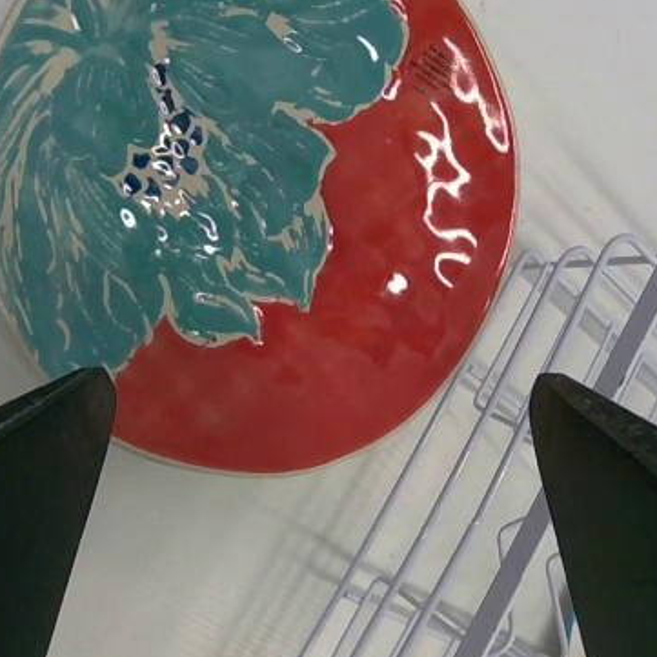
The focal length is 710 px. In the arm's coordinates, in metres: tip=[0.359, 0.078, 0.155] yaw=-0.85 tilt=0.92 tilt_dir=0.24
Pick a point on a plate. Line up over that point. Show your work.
Plate: pixel (248, 159)
Where the gripper would land: (153, 318)
Error right in the picture ~ 0.037 m
Error up in the picture ~ 0.058 m
Picture right, in the arm's axes = (cos(yaw), sin(yaw)) = (cos(-0.85), sin(-0.85)) = (0.660, -0.751)
Picture up, in the arm's axes = (-sin(yaw), cos(yaw)) = (0.751, 0.660)
Move = error right * picture right + error up * picture up = 0.037 * (0.660, -0.751) + 0.058 * (0.751, 0.660) = (0.068, 0.010) m
Target = tip + move = (0.359, 0.078) + (0.068, 0.010) = (0.427, 0.088) m
Distance to move = sqrt(0.068**2 + 0.010**2) = 0.069 m
Lined up before the move (within 0.02 m)? 0.069 >= 0.02, so no
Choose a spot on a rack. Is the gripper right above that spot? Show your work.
Rack: pixel (388, 628)
Where the gripper would land: (153, 318)
Error right in the picture ~ 0.112 m
Error up in the picture ~ -0.159 m
Picture right, in the arm's axes = (cos(yaw), sin(yaw)) = (cos(-0.85), sin(-0.85)) = (0.660, -0.751)
Picture up, in the arm's axes = (-sin(yaw), cos(yaw)) = (0.751, 0.660)
Move = error right * picture right + error up * picture up = 0.112 * (0.660, -0.751) + (-0.159) * (0.751, 0.660) = (-0.045, -0.189) m
Target = tip + move = (0.359, 0.078) + (-0.045, -0.189) = (0.314, -0.111) m
Distance to move = sqrt((-0.045)**2 + (-0.189)**2) = 0.194 m
Lined up (within 0.02 m)? 0.194 >= 0.02, so no
